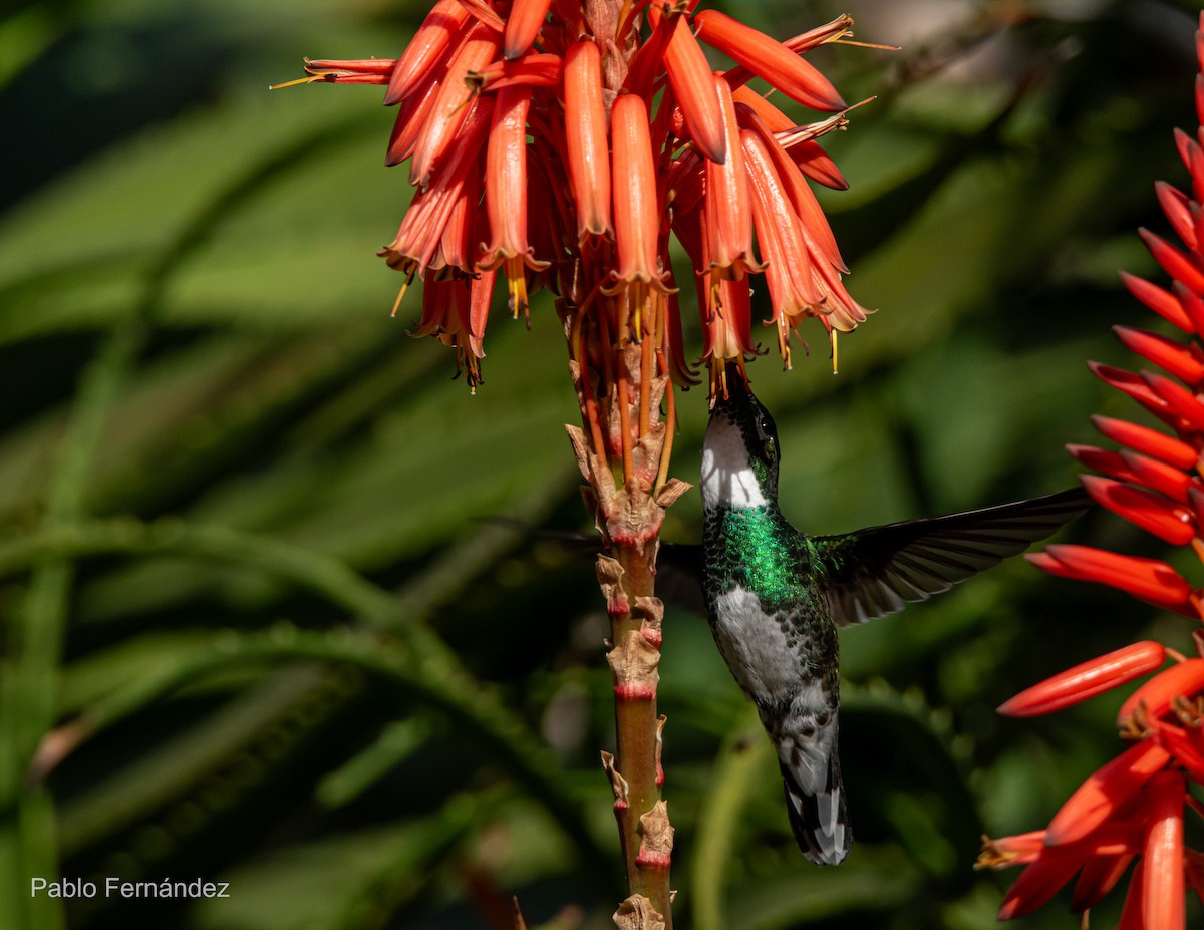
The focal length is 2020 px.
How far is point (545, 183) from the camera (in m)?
0.345
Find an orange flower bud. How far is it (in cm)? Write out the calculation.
Position in the image: (586, 138)
Opposite edges: (579, 42), (594, 235)
Size in pixels = sqrt((594 - 579)^2 + (235 - 42)^2) = 194 px
Real size: about 3.0 cm
Distance = focal length * real size / size in pixels = 2020 * 3.0 / 194 = 31.2 cm
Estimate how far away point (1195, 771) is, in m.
0.306
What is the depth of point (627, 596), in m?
0.320
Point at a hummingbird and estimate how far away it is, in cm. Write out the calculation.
Position in the image: (820, 595)
Opposite edges: (744, 378), (806, 856)
Size in pixels = sqrt((806 - 744)^2 + (856 - 378)^2) = 482 px
Real size: about 10.3 cm
Distance = focal length * real size / size in pixels = 2020 * 10.3 / 482 = 43.2 cm
